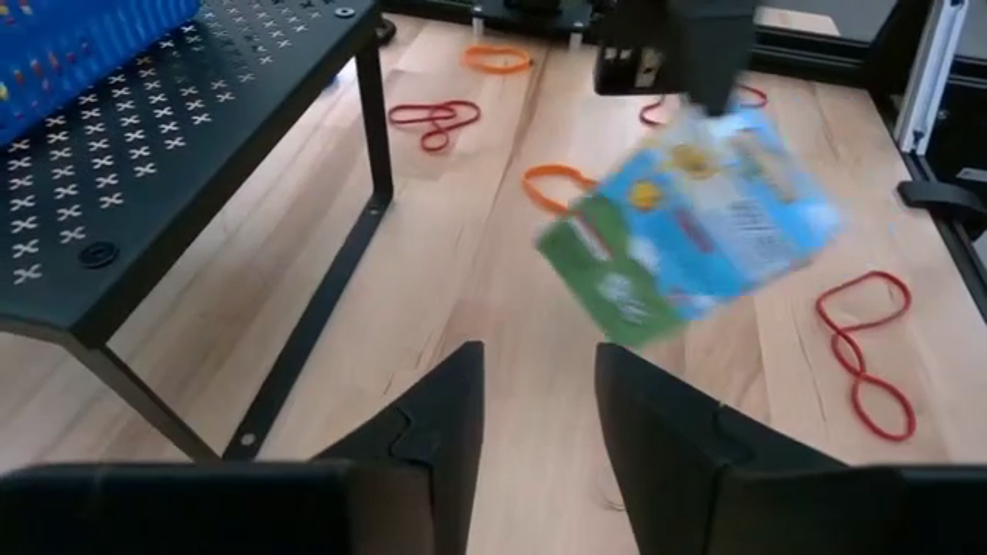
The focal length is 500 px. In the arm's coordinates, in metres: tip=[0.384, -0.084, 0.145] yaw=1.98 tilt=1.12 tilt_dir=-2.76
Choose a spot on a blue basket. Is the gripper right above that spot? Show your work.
Blue basket: at (70, 39)
Where the gripper would land: below the picture
Error right in the picture ≈ -0.163 m
Error up in the picture ≈ 0.123 m
Picture right, in the arm's axes = (cos(yaw), sin(yaw)) = (cos(1.98), sin(1.98)) = (-0.398, 0.917)
Picture up, in the arm's axes = (-sin(yaw), cos(yaw)) = (-0.917, -0.398)
Move = error right × picture right + error up × picture up = -0.163 × (-0.398, 0.917) + 0.123 × (-0.917, -0.398) = (-0.048, -0.198) m
Goal = tip + move = (0.384, -0.084) + (-0.048, -0.198) = (0.336, -0.282) m
Length of the move = √((-0.048)² + (-0.198)²) = 0.204 m
Lined up (within 0.02 m)? 0.204 ≥ 0.02, so no
